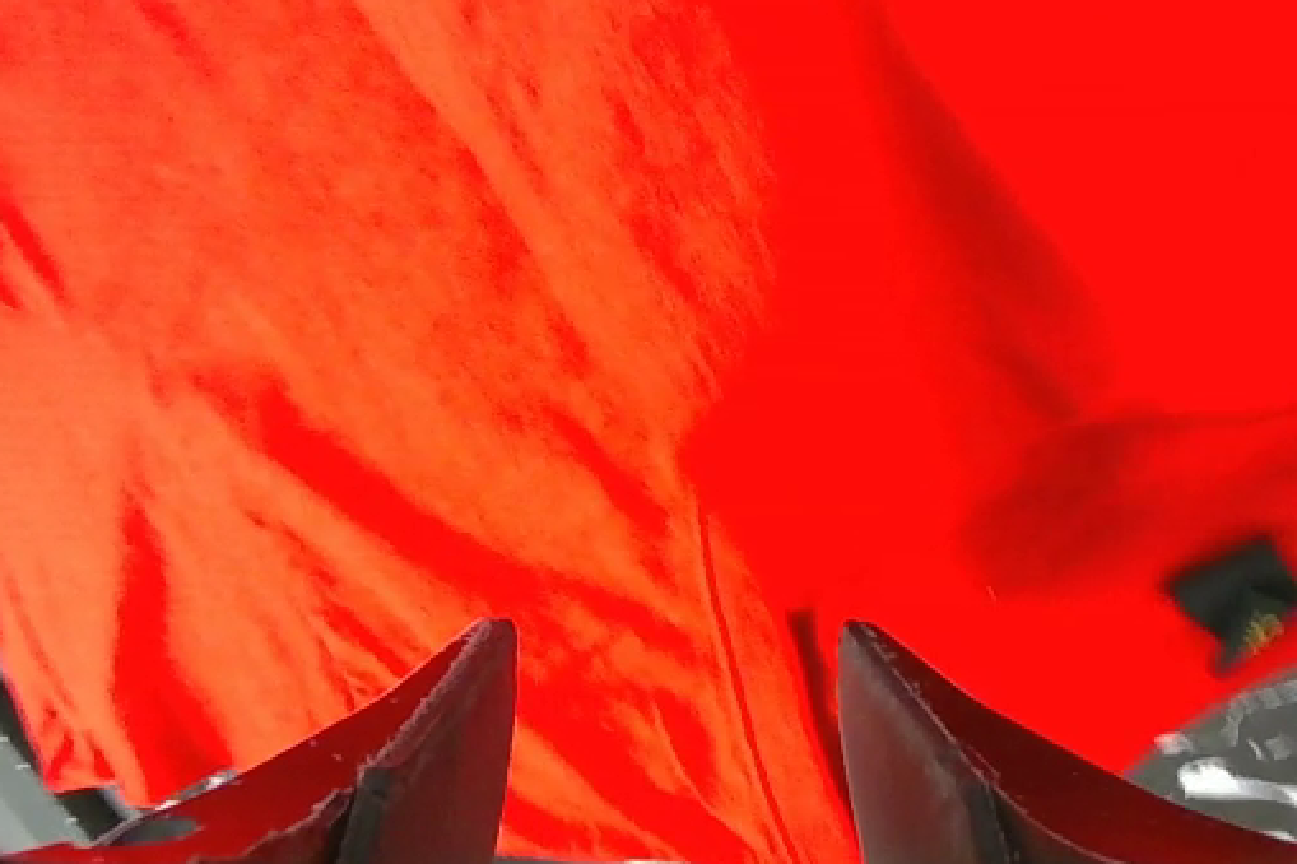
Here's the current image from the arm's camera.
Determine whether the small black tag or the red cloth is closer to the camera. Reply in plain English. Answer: Going with the small black tag.
